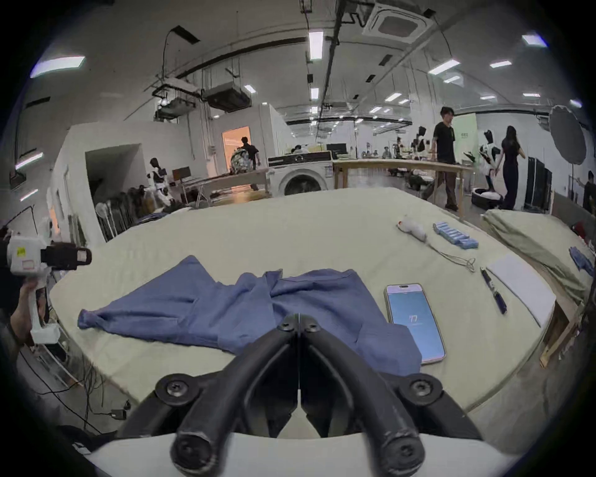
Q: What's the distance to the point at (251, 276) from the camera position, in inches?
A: 13.9 inches
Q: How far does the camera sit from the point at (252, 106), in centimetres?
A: 520.2 centimetres
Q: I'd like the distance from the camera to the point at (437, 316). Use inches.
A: 8.0 inches
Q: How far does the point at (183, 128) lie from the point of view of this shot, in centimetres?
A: 482.2 centimetres
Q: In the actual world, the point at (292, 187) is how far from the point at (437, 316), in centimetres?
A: 159.3 centimetres
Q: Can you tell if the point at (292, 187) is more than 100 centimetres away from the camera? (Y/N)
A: Y
